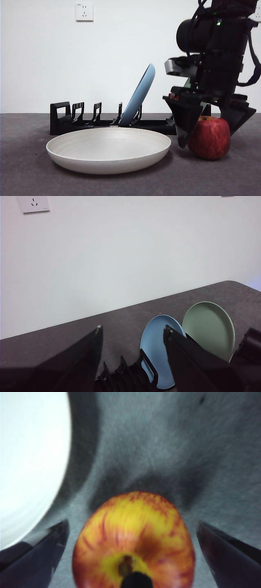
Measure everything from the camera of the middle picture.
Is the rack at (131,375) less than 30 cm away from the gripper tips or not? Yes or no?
no
